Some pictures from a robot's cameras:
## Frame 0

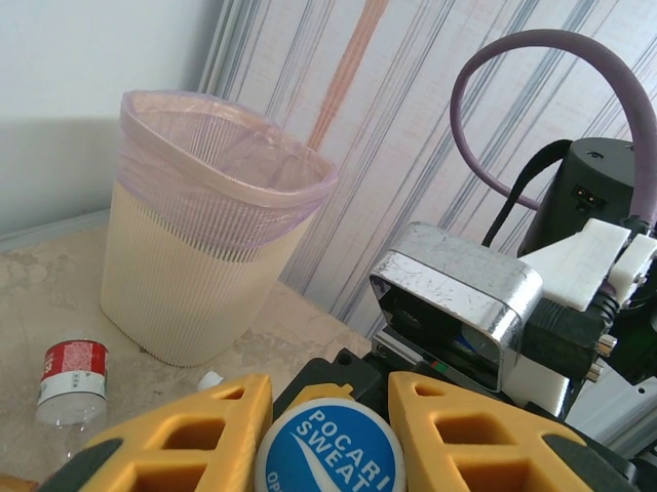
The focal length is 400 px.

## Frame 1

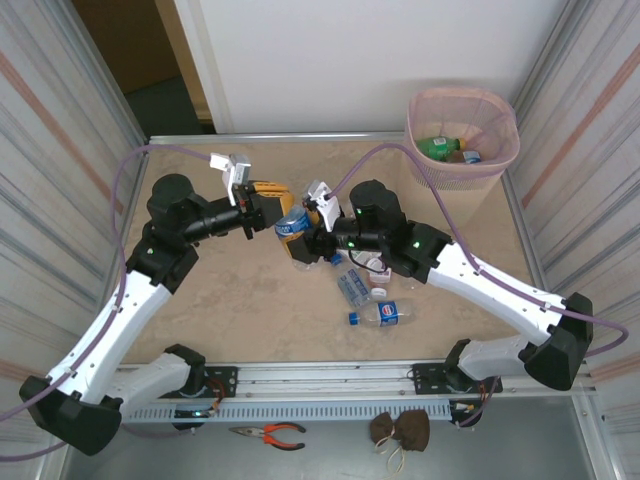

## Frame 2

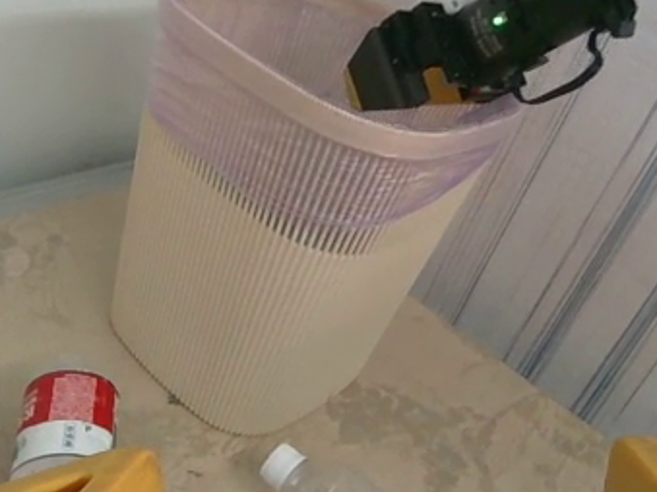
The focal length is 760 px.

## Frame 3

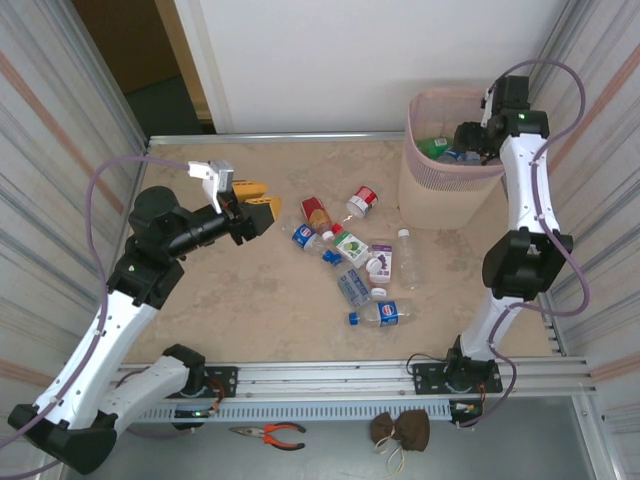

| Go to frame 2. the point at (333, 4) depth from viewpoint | 0.669 meters |
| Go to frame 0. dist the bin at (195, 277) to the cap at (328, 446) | 0.425 meters |
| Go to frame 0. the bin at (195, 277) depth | 0.469 meters |
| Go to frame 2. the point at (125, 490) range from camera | 0.085 meters |
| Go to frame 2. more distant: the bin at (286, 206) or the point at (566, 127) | The point at (566, 127) |
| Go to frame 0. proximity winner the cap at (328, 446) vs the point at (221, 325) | The cap at (328, 446) |
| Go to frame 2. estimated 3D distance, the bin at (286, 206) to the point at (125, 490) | 0.407 meters |
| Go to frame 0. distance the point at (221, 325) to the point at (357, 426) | 0.486 meters |
